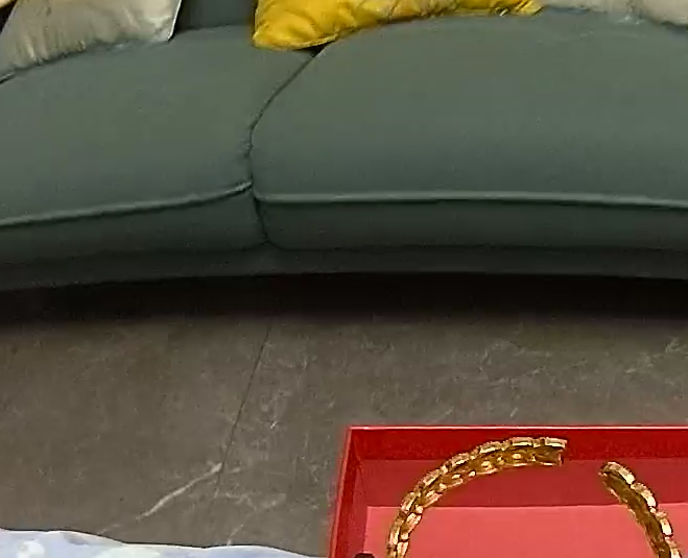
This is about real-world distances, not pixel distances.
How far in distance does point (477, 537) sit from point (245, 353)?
74.0 centimetres

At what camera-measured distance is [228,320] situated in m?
1.01

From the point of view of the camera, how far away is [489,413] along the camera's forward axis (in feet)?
2.58

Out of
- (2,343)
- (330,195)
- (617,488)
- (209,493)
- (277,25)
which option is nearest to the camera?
(617,488)

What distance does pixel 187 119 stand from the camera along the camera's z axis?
73.5cm

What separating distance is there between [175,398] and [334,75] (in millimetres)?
477

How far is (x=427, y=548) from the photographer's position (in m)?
0.23

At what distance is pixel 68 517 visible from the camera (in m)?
0.75

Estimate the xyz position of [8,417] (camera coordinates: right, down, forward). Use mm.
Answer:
(-547, 181, 917)

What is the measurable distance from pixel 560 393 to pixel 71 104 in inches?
30.59

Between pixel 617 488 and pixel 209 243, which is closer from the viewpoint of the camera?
pixel 617 488

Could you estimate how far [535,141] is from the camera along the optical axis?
63.1 cm

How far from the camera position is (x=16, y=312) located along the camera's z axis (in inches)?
45.17

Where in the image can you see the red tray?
(369,447)

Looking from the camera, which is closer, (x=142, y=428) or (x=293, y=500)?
(x=293, y=500)

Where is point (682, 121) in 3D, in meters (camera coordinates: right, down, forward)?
(0.349, -0.185, 0.620)

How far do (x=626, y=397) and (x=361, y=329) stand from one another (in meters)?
0.39

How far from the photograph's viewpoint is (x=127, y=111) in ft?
2.54

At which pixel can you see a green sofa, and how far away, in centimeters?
(536, 155), 62.8 centimeters
